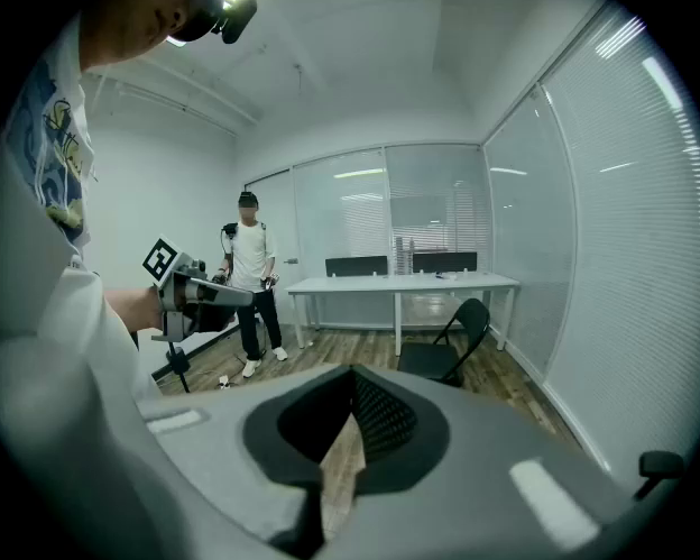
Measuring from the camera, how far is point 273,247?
5.093 feet

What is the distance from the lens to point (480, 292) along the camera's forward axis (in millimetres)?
1824

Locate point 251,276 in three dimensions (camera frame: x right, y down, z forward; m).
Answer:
(-0.916, -0.034, 1.459)

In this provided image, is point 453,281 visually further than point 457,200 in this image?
No

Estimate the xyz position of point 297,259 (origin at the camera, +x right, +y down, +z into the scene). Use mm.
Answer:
(-734, -285, 2322)

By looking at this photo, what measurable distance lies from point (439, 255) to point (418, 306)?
27.78 inches

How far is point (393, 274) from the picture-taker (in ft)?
6.72

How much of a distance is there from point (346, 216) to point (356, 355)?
165.9cm

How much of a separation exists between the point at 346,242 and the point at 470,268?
61.87 inches

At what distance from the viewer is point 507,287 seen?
4.055 feet

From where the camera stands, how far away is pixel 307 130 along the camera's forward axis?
6.354ft

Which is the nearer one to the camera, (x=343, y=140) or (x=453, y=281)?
(x=453, y=281)

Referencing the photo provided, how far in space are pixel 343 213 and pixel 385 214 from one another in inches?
20.44

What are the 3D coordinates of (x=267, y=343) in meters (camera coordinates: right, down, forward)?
(-1.097, 0.844, 2.043)

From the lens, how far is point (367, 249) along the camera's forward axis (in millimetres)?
2071

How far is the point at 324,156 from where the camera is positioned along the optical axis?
6.346 feet

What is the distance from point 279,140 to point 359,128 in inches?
47.97

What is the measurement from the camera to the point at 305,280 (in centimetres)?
222.4

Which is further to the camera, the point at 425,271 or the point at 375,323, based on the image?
the point at 375,323

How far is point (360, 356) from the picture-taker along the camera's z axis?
1.72 metres

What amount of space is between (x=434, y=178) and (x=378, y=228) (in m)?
0.92
